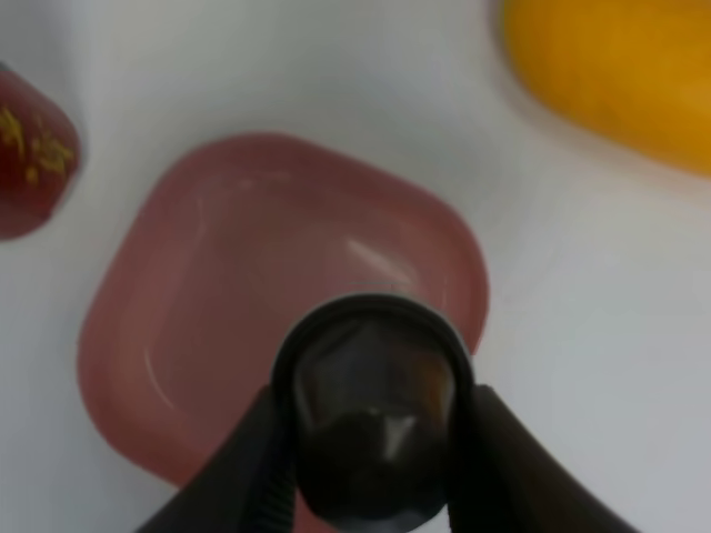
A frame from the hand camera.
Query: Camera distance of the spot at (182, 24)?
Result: ~280 mm
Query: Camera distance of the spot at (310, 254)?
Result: ~260 mm
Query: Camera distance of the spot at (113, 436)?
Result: ~96 mm
